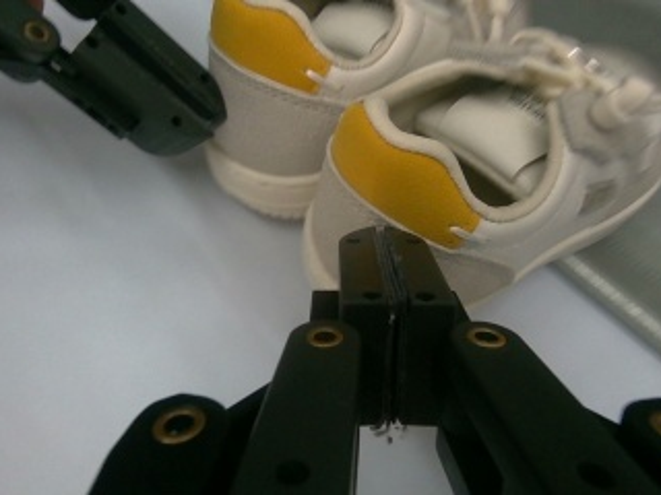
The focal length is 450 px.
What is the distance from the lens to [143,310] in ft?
0.498

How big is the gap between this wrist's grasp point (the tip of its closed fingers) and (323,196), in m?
0.024

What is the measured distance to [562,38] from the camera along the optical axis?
0.834 feet

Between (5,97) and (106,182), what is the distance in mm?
72

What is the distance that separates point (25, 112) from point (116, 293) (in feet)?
0.345

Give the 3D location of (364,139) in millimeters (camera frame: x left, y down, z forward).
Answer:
(-7, -23, 95)

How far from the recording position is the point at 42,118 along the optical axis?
195 mm

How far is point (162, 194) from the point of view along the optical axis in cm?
17.8

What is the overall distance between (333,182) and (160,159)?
0.352 feet

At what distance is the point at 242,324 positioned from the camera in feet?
0.497

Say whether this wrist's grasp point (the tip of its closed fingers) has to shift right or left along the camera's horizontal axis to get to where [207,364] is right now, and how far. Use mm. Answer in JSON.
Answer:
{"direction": "left", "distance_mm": 49}

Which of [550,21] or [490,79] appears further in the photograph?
[550,21]

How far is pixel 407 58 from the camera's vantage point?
13.1 centimetres

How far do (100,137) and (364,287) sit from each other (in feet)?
0.533

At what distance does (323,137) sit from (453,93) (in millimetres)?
40

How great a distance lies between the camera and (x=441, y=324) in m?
0.076

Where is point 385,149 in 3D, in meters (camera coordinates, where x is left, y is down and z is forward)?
(-0.011, -0.020, 0.092)

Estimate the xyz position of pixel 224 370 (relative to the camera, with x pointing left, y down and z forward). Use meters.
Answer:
(0.034, 0.039, 0.143)

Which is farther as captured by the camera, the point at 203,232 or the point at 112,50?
the point at 203,232

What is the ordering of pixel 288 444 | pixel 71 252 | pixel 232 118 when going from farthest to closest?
1. pixel 71 252
2. pixel 232 118
3. pixel 288 444

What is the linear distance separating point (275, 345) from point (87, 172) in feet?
0.350

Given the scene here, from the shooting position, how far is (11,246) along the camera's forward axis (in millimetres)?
162

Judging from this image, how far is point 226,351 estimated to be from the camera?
146 mm

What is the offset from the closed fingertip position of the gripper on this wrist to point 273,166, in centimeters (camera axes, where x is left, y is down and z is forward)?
(2.8, -3.3, 3.7)

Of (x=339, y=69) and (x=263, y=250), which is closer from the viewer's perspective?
(x=339, y=69)

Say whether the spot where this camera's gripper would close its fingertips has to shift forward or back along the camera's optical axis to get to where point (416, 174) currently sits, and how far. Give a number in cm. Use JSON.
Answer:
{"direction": "back", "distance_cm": 2.0}

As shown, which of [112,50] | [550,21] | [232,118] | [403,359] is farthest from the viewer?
[550,21]
